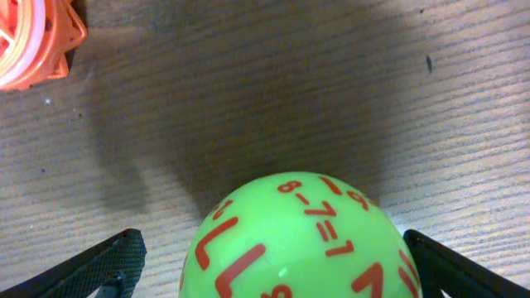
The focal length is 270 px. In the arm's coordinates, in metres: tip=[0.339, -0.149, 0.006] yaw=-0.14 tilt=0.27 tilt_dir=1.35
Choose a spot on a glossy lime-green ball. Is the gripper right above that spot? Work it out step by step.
Glossy lime-green ball: pixel (296, 239)
Spot straight below the gripper: (264, 222)
Offset right in the picture ≈ 0.006 m
Offset up in the picture ≈ 0.020 m (as if seen from straight overhead; perspective puts the point's pixel below the landing spot)
Picture right, in the arm's axes = (cos(yaw), sin(yaw)) = (cos(-0.14), sin(-0.14)) = (0.990, -0.140)
Picture up, in the arm's axes = (-sin(yaw), cos(yaw)) = (0.140, 0.990)
Move = offset right × picture right + offset up × picture up = 0.006 × (0.990, -0.140) + 0.020 × (0.140, 0.990) = (0.009, 0.019) m
New position = tip + move = (0.339, -0.149) + (0.009, 0.019) = (0.348, -0.130) m
Distance to move = √(0.009² + 0.019²) = 0.021 m
Lined up (within 0.02 m)? 0.021 ≥ 0.02, so no
